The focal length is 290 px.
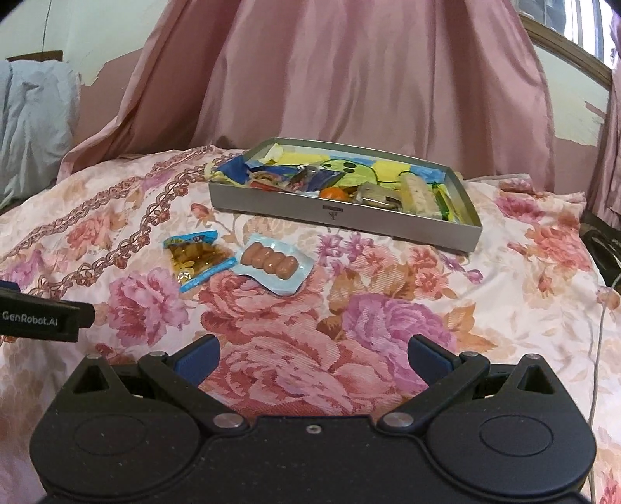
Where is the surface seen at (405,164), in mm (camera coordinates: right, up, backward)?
(174, 197, -515)

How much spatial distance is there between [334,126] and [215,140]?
316 mm

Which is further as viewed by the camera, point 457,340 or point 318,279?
point 318,279

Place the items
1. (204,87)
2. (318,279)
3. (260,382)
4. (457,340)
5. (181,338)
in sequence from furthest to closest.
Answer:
(204,87)
(318,279)
(457,340)
(181,338)
(260,382)

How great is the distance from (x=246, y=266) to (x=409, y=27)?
62.9cm

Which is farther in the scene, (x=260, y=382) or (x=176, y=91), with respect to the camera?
(x=176, y=91)

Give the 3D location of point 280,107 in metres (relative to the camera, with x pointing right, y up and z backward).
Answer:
(-0.090, 0.421, -0.685)

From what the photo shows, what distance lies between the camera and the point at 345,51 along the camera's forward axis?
56.2 centimetres

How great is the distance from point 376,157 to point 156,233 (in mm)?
412

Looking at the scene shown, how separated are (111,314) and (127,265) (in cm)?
8.7

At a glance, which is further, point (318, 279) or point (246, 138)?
point (246, 138)

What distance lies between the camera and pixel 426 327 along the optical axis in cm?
28.7

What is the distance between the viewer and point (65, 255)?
10.86 inches

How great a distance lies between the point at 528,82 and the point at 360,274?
50.3cm

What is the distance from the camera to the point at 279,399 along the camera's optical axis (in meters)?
0.187

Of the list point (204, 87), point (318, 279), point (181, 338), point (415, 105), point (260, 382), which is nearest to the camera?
point (260, 382)

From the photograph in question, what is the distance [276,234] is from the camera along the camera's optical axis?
0.355m

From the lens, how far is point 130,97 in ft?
1.498

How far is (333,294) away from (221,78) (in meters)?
0.608

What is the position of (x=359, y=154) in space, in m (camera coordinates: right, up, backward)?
(0.087, 0.218, -0.530)

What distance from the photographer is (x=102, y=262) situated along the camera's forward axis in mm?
293

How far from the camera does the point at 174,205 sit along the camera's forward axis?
378 mm

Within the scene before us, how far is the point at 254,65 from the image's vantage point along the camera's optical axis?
57.1 cm
